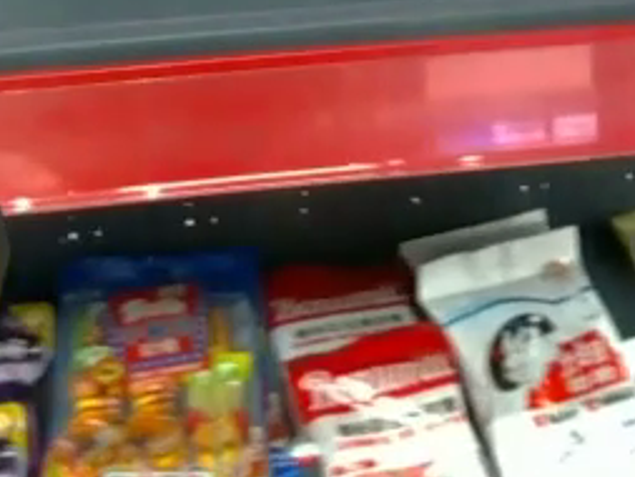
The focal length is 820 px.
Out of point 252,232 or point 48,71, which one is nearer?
point 48,71

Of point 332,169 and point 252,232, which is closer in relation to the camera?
point 332,169

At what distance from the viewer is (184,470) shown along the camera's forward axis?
1.819 ft

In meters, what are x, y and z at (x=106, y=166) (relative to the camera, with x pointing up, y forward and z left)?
(0.021, 0.243, 0.063)

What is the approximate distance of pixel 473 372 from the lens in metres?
0.615

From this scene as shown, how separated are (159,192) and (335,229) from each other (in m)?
0.483

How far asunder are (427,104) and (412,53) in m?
0.016

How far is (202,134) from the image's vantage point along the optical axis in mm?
244

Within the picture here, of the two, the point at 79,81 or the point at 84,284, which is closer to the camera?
the point at 79,81

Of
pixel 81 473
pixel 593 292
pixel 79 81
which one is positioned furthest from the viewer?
pixel 593 292

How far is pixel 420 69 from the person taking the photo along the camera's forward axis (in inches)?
9.69

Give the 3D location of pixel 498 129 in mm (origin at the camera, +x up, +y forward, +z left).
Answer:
(33, 255, -54)

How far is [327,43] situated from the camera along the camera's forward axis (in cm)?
24.5

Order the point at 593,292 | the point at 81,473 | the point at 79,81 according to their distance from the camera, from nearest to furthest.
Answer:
the point at 79,81 → the point at 81,473 → the point at 593,292

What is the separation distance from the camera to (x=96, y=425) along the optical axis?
575 millimetres

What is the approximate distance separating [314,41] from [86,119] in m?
0.071

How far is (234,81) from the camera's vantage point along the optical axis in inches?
9.46

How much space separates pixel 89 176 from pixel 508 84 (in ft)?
0.420

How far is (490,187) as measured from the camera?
73.0cm

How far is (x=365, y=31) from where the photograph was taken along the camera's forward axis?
24.7 cm

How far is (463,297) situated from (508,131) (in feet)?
1.333

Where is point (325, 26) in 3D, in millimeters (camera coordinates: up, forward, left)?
(62, 246, -2)

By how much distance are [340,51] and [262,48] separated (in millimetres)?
23
